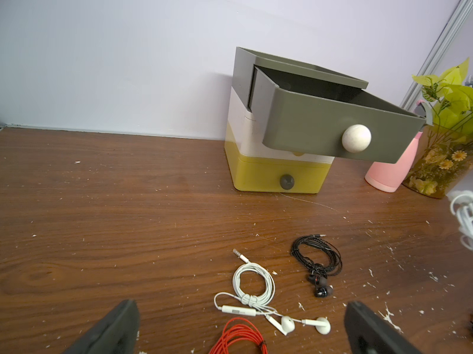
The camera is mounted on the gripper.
Please report the distance between the fingertips and the olive-grey drawer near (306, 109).
187 millimeters.
